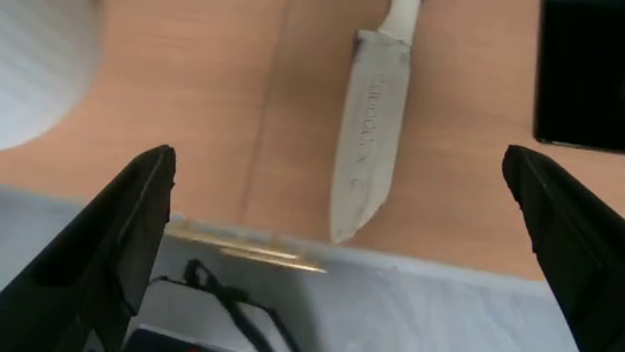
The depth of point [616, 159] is 29.1 centimetres.
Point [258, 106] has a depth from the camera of 32.6 centimetres.
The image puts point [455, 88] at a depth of 31.4 centimetres.
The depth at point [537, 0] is 32.3 centimetres.
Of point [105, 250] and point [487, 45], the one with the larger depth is point [487, 45].
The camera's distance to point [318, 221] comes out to 30.1 centimetres.
